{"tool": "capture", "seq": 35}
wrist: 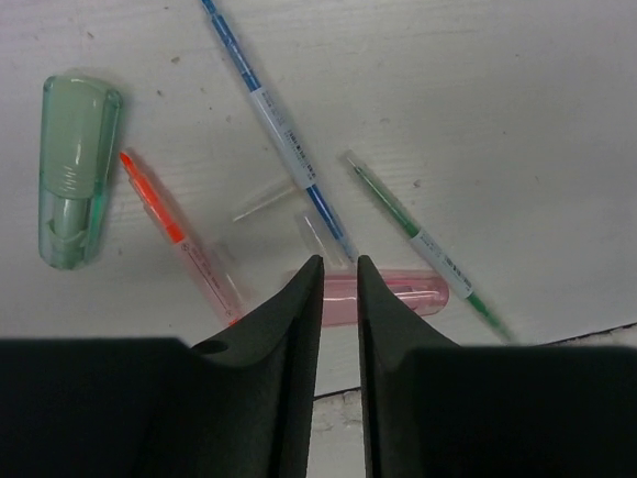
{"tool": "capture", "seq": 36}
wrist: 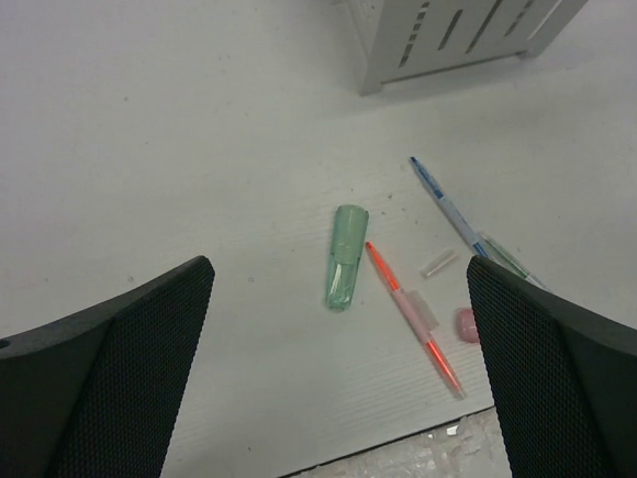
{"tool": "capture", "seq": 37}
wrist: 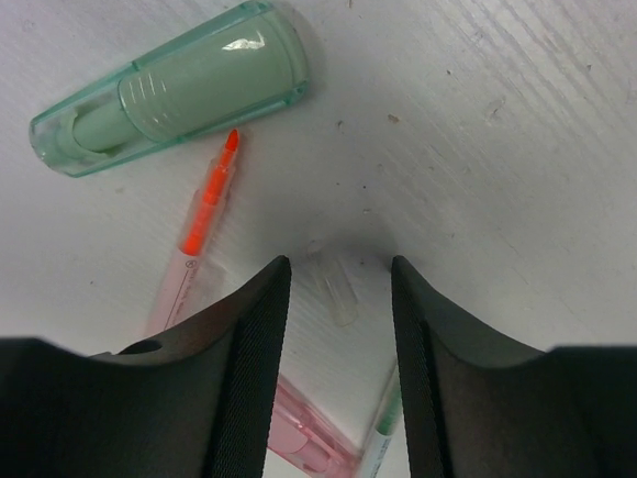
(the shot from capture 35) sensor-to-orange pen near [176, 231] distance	0.197 meters
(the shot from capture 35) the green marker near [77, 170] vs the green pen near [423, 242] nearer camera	The green marker
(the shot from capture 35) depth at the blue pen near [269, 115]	0.189 meters
